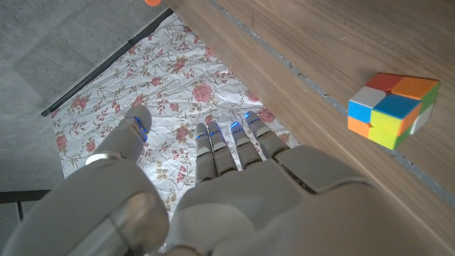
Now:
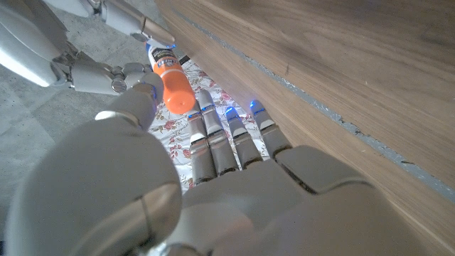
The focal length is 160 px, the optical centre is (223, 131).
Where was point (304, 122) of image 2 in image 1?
[269, 72]
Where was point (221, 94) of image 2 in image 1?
[205, 51]
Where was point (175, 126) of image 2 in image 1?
[162, 82]
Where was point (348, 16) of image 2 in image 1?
out of view
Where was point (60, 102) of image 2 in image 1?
[40, 55]
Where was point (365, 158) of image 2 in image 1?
[306, 97]
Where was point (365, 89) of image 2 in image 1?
[300, 36]
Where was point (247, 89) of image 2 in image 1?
[225, 43]
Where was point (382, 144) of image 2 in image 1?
[314, 82]
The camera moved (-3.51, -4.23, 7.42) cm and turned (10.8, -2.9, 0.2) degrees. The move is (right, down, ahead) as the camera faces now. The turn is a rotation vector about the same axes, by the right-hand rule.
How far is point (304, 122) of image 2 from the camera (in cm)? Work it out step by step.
Match in image 1: (269, 72)
Lens distortion: small
With the camera's turn undone = (269, 72) rotated by (-10.8, 2.9, -0.2) degrees = (275, 104)
Shift in x = 275 - 304 = -29 px
Pixels from centre = 275 - 223 = 52 px
Depth = (focal length · move right - pixels from centre · move ahead) / shift = (160 · (-3.51) - 52 · 7.42) / (-29) = (-561.6 - 385.84) / (-29) = -947.44 / (-29) = 32.7 cm
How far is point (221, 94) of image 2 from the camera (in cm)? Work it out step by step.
Match in image 1: (205, 51)
Lens distortion: small, but non-square pixels can throw off triangulation
Depth ≈ 68.2 cm
